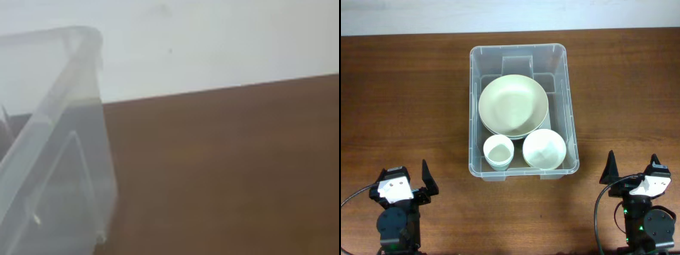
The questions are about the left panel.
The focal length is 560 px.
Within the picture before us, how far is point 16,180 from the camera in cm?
26.6

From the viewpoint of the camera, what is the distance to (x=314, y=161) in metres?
0.47

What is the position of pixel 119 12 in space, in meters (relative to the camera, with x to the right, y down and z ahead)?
(-0.049, -0.120, 0.609)

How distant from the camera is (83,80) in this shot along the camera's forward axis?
38.2cm

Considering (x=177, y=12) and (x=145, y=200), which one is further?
(x=177, y=12)

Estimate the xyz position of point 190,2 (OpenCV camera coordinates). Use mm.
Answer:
(23, -131, 594)

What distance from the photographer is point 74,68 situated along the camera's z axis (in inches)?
14.49

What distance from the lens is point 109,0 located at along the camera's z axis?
604mm

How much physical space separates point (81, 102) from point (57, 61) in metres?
0.09

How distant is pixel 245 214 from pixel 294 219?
0.04 m

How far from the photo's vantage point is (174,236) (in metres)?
0.42

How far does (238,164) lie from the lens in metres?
0.49

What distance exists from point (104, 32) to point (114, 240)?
0.874 feet

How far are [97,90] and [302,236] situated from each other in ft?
0.58

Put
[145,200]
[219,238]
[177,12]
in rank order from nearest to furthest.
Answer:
1. [219,238]
2. [145,200]
3. [177,12]

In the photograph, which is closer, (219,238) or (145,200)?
(219,238)

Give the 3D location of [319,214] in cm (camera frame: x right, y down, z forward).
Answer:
(11.1, 6.5, 40.3)

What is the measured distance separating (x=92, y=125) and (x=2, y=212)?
0.530 ft

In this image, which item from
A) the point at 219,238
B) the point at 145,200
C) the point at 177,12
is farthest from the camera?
the point at 177,12

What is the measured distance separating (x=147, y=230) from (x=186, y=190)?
0.05 m

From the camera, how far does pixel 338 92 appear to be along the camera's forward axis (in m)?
0.57

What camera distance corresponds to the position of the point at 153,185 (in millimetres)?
487
